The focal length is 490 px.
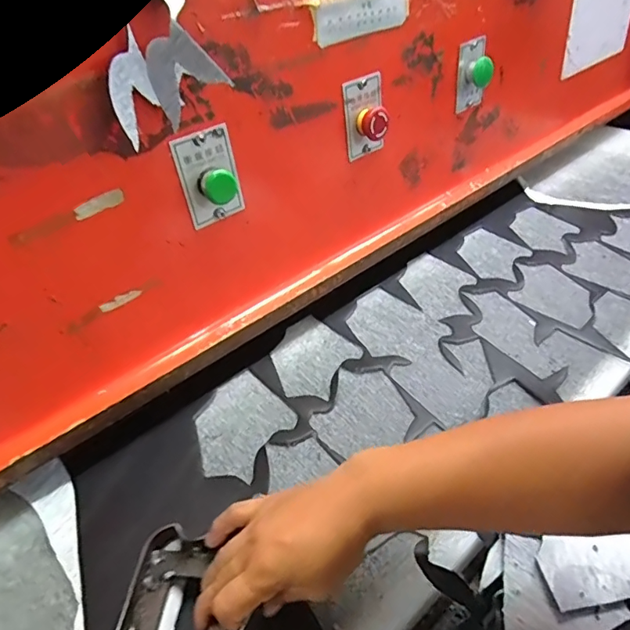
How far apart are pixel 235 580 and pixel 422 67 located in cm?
57.8

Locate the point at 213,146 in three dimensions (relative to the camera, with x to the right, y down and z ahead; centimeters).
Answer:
(-9.7, -16.1, 47.2)

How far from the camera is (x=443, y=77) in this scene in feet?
2.058

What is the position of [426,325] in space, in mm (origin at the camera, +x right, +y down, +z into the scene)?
(148, 13, 641)

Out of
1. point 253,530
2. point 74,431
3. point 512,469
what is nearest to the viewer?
point 512,469

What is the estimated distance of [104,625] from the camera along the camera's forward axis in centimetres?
41.1

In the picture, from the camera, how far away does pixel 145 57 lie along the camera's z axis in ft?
1.279

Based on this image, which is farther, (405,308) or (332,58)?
(405,308)

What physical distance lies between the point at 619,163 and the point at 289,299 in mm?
739

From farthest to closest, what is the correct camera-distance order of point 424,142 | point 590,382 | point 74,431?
point 424,142, point 590,382, point 74,431

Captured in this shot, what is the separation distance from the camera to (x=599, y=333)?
0.593 m

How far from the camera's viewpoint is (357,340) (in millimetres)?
629

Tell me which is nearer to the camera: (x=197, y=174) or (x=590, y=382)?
(x=197, y=174)

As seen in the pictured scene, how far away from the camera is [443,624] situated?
1.334 ft

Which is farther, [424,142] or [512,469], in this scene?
[424,142]

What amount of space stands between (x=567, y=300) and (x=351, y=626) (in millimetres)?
482

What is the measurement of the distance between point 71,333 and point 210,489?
0.199 metres

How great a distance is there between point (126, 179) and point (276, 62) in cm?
18.9

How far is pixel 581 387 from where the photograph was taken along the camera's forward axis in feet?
1.770

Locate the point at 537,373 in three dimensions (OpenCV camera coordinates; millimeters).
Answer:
(259, 68, 560)

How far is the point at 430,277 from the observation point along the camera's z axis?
2.359 ft

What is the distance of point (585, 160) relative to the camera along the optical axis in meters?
0.914

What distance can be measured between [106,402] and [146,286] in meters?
0.123
